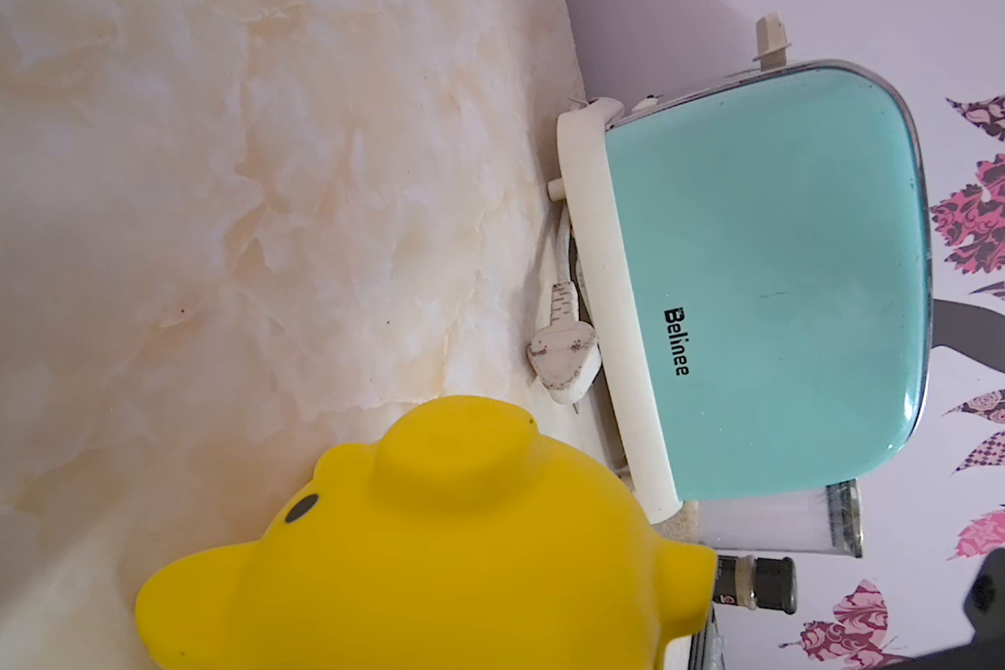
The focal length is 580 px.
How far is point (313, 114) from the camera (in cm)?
18.8
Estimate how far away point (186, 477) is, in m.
0.135
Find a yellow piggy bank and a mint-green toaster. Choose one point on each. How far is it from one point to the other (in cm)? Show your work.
Yellow piggy bank: at (441, 623), depth ≈ 9.4 cm
Mint-green toaster: at (745, 197), depth ≈ 33.6 cm
Gap in the image plane ≈ 22.2 cm
Depth gap = 33.6 - 9.4 = 24.2 cm
Total distance = √(gap in the image plane² + depth gap²) = √(22.2² + 24.2²) = 32.8 cm
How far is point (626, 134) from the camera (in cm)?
35.5
